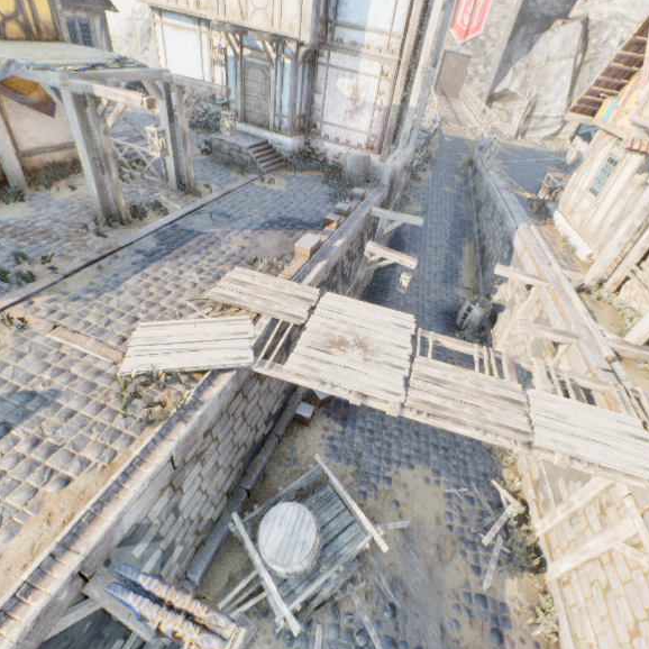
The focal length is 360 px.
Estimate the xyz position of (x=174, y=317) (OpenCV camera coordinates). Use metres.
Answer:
(-2.84, -0.12, 6.98)

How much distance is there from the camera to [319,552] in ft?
19.6

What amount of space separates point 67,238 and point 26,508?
21.2 ft

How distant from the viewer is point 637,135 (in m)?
7.81

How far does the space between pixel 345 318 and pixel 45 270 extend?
616cm

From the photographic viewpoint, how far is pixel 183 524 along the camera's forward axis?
5.86 metres

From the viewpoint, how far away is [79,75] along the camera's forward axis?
775 centimetres

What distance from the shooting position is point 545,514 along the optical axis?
774 cm

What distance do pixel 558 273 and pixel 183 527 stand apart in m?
11.2

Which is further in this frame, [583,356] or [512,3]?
[512,3]

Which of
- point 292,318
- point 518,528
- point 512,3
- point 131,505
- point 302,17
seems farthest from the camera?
point 512,3

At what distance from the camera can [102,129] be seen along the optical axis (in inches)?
315

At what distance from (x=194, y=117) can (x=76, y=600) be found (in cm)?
1865

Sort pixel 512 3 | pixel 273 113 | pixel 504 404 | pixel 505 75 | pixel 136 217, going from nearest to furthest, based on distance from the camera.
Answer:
pixel 504 404 → pixel 136 217 → pixel 273 113 → pixel 512 3 → pixel 505 75

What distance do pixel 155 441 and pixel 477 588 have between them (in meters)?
6.78

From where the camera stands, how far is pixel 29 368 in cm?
565

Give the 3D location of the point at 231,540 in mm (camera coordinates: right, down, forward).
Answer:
(-1821, 4296, 7048)

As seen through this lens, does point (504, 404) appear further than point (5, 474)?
Yes

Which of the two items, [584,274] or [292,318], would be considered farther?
[584,274]

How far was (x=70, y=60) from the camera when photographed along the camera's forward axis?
8.40 m

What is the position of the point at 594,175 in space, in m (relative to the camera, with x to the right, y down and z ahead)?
(9.43, -5.16, 12.35)

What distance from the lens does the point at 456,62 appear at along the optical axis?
3932 centimetres

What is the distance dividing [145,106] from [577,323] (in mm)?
10541
